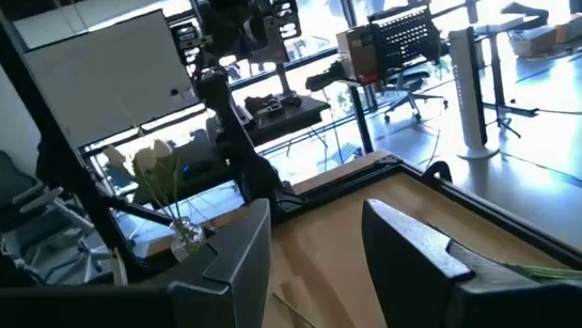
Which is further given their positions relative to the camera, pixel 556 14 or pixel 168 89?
pixel 556 14

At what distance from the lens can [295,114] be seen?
1264 millimetres

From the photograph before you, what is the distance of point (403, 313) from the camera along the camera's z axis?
7.9 centimetres

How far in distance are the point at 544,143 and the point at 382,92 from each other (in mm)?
1719

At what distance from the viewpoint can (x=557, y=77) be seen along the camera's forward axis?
3416 mm

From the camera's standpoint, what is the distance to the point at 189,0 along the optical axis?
3.461 metres

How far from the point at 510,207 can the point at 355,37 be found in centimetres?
147.2

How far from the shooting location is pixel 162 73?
3.149 metres

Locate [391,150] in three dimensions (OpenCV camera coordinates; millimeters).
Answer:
(919, -129, 3172)

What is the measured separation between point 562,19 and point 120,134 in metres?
5.305

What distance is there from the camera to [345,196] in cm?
91.3

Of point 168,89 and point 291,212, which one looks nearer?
point 291,212

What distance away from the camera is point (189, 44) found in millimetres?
480

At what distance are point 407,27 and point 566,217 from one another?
4.971 feet

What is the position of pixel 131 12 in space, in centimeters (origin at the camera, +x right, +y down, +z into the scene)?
(-155.9, -148.6, 333.0)

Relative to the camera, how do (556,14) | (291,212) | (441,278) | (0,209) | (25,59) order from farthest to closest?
(556,14) > (0,209) > (291,212) > (25,59) > (441,278)

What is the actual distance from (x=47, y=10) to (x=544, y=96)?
4.627m

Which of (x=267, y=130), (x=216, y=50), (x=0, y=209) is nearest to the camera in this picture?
(x=216, y=50)

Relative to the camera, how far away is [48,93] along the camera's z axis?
292.9cm

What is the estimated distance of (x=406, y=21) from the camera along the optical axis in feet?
7.852

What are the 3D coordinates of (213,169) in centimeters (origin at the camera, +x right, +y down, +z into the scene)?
(-27.6, 1.8, 123.1)

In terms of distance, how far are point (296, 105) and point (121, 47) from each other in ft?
7.781

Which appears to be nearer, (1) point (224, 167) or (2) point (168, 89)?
(1) point (224, 167)
